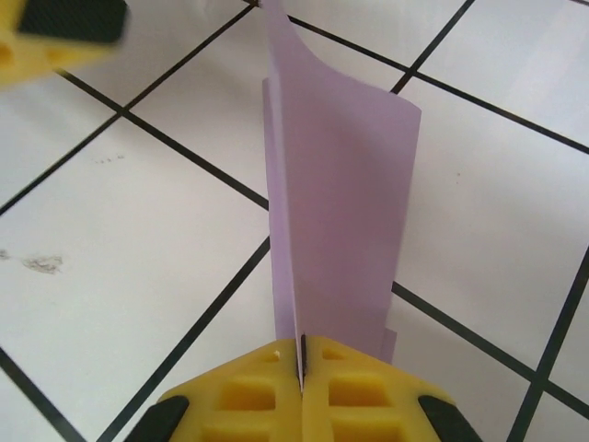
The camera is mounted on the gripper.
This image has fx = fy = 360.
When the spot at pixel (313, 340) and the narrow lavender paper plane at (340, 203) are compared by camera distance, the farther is the narrow lavender paper plane at (340, 203).
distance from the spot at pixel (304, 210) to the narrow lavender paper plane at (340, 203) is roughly 0.015 m
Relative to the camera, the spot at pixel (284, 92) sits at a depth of 0.169 m.
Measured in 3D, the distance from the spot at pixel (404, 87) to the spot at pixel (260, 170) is 0.082 m.
